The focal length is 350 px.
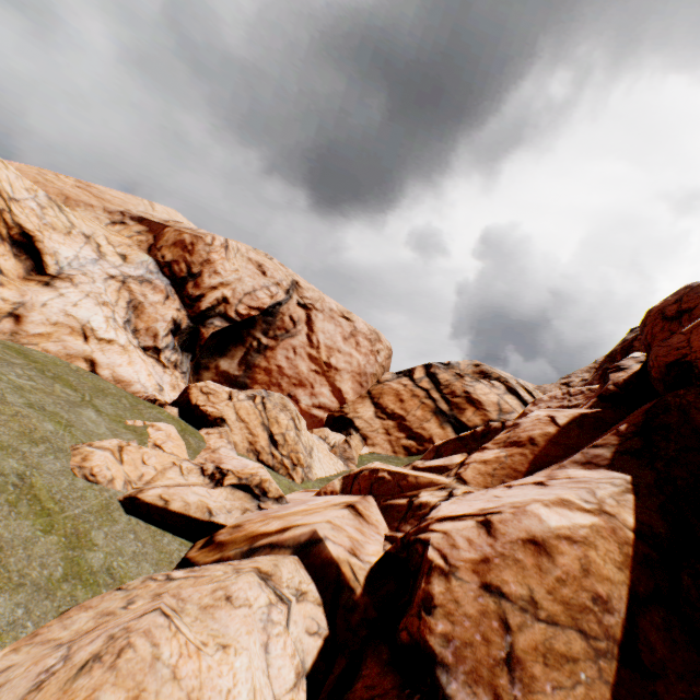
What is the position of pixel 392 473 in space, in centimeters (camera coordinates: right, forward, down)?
(172, 1428, 502)

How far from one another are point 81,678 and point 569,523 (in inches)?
323

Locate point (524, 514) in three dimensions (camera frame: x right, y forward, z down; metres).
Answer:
(3.59, 7.20, 3.38)

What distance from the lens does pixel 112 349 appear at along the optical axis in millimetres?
22500

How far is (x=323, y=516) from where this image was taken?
10.7 meters

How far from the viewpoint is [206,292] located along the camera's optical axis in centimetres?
2981

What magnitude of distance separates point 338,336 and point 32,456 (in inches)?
1182

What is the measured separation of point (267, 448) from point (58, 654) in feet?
51.9

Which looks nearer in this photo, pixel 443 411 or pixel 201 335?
pixel 201 335

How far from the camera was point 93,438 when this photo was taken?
12.9 m

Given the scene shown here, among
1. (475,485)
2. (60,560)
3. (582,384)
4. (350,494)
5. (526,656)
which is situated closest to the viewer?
(526,656)

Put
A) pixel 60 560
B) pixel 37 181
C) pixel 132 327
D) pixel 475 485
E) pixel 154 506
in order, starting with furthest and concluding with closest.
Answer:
pixel 37 181, pixel 132 327, pixel 475 485, pixel 154 506, pixel 60 560

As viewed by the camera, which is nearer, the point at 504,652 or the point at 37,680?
the point at 37,680

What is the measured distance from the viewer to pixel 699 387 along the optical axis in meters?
10.9

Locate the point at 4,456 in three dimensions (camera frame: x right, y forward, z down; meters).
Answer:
(-9.41, 9.55, 2.91)

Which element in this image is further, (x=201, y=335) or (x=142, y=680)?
(x=201, y=335)

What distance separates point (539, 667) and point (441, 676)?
1517mm

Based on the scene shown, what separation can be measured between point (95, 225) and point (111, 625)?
31183mm

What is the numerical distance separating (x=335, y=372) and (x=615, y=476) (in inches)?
1152

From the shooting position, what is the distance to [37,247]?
2167 cm

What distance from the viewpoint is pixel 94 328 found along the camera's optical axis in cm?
2219

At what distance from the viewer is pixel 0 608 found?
6.62m

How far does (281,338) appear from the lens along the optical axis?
3525 cm
